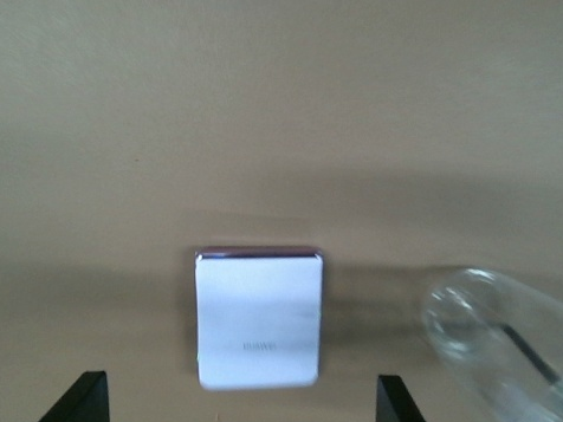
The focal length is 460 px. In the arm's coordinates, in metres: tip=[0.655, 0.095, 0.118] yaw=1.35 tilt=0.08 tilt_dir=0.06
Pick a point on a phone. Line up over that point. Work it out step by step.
Phone: at (259, 317)
Spot straight below the gripper: (253, 285)
Gap right in the picture ≈ 0.003 m
Gap up in the picture ≈ -0.021 m
Picture right, in the arm's axes = (cos(yaw), sin(yaw)) = (cos(1.35), sin(1.35)) = (0.219, 0.976)
Picture up, in the arm's axes = (-sin(yaw), cos(yaw)) = (-0.976, 0.219)
Move = gap right × picture right + gap up × picture up = 0.003 × (0.219, 0.976) + (-0.021) × (-0.976, 0.219) = (0.021, -0.002) m
Target = tip + move = (0.655, 0.095) + (0.021, -0.002) = (0.676, 0.093) m
Length of the move = √(0.021² + (-0.002)²) = 0.021 m
Lined up before the move (within 0.02 m)? 0.021 ≥ 0.02, so no
